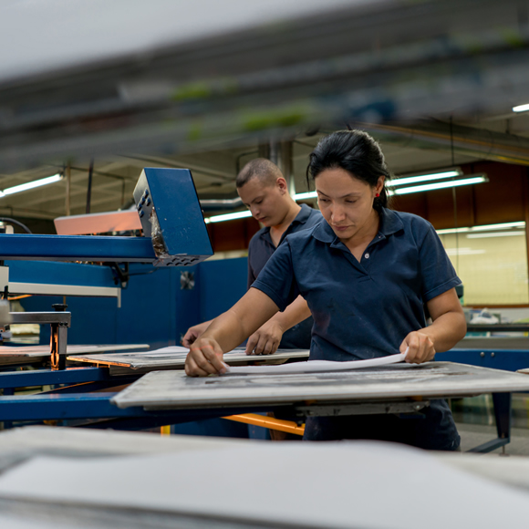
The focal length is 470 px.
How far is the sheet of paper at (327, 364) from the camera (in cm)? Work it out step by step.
Edge pixels: (227, 373), (405, 357)
Actual size ~ 38.0 cm
Size in the image = sqrt((405 - 227)**2 + (373 - 357)**2) = 179 px
Distance from the camera = focal length * actual size / size in the image = 470 * 38.0 / 179 = 99.8 cm
